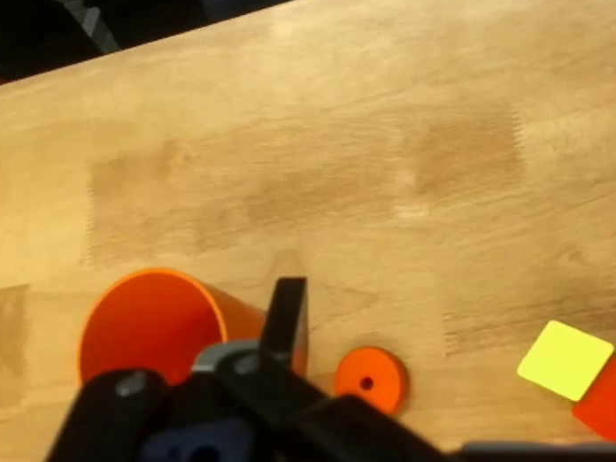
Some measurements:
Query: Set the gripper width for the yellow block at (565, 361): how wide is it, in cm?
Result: roughly 2.9 centimetres
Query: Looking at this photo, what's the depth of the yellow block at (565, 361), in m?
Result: roughly 0.278 metres
